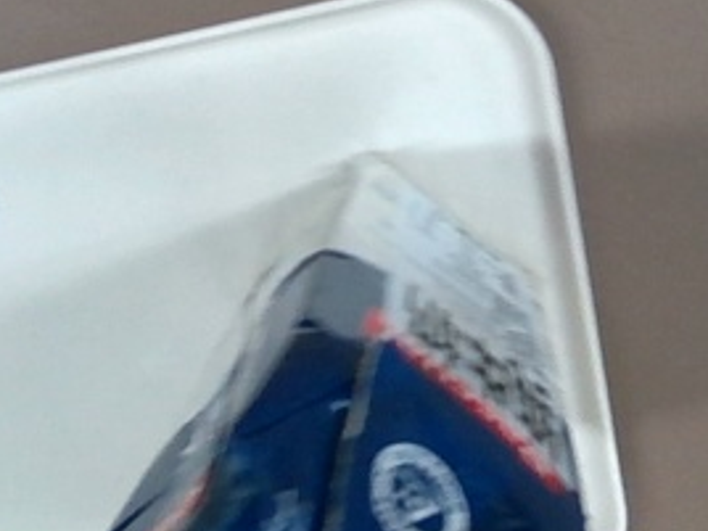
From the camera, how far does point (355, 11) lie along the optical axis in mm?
307

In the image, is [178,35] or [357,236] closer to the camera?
[357,236]

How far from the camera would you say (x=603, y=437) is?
0.348 metres

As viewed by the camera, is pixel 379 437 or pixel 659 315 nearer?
pixel 379 437

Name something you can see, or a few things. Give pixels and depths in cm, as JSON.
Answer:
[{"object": "milk", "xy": [355, 524], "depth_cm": 14.8}]

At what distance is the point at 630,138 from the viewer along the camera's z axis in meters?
0.319

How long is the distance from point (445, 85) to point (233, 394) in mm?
151

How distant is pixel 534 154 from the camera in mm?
317

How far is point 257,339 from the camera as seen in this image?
0.226 meters

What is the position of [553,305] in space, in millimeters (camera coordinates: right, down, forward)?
(65, 12, 332)

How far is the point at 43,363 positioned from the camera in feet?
1.171

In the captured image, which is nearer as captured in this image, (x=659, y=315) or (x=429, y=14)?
(x=429, y=14)

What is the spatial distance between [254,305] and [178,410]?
5.9 cm

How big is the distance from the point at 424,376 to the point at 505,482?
0.076ft

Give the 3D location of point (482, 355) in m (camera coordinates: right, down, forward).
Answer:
(0.027, 0.019, 0.221)

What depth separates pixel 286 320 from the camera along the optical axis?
0.203 meters

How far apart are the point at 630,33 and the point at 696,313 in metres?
0.096

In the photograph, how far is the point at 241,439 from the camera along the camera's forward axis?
0.156 metres
